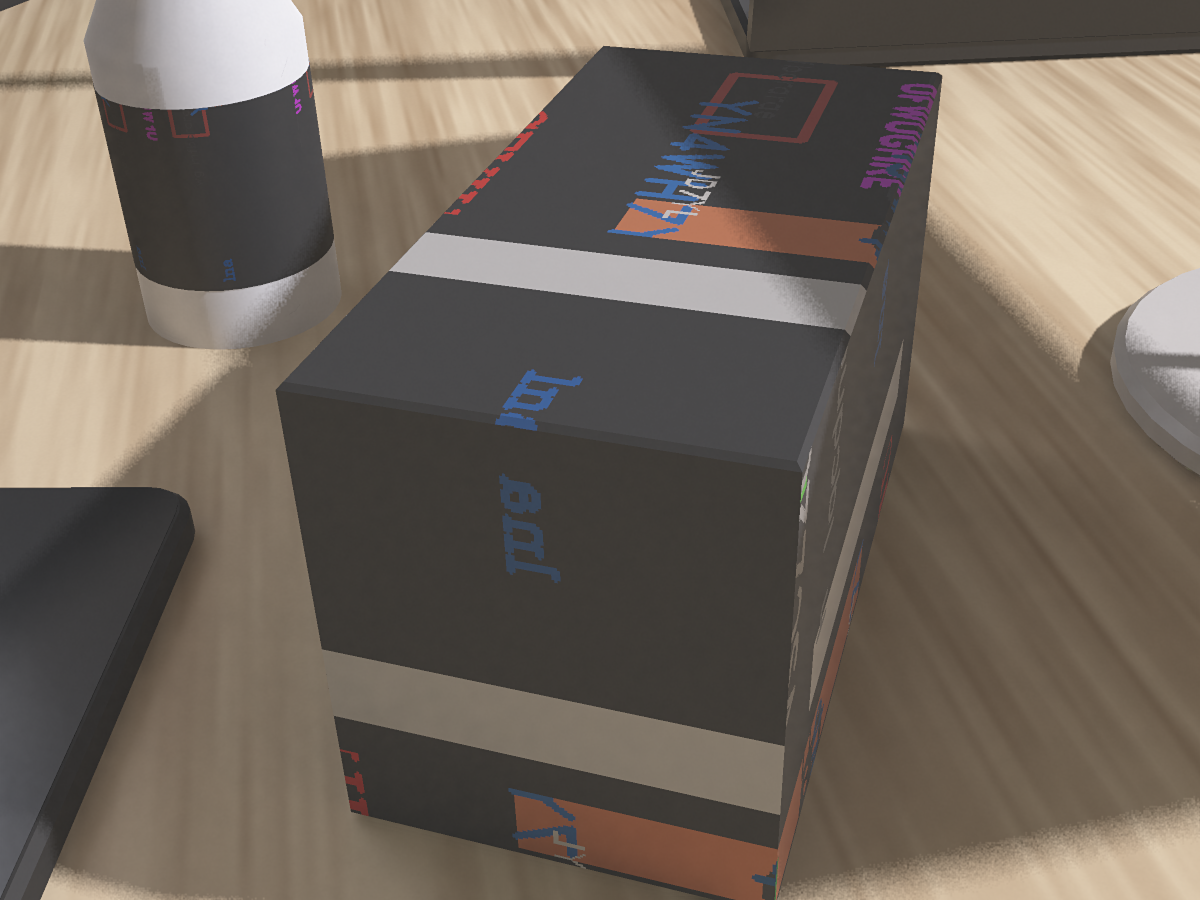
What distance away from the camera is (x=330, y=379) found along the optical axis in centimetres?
17.1

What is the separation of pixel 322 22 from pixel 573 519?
0.408m

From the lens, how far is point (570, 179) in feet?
0.714

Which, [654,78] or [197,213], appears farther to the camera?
[197,213]

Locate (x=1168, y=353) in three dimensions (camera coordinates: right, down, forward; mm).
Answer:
(119, -20, 300)

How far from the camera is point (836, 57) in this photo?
468 mm

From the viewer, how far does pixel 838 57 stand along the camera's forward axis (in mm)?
468

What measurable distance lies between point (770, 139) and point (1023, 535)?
0.090 m

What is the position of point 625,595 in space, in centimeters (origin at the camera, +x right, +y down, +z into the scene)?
(0.3, 1.7, 17.1)

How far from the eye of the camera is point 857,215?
20.4 cm

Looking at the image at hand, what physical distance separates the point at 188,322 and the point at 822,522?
0.636ft

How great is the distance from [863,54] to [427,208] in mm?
167

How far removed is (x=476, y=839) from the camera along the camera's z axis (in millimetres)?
206

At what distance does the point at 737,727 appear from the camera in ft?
0.582

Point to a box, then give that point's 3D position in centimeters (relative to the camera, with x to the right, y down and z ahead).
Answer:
(621, 465), at (0.2, 0.2, 16.1)

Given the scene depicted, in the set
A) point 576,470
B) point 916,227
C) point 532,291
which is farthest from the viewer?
point 916,227

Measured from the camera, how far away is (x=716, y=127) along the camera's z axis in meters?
0.233

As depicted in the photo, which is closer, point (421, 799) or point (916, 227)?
point (421, 799)
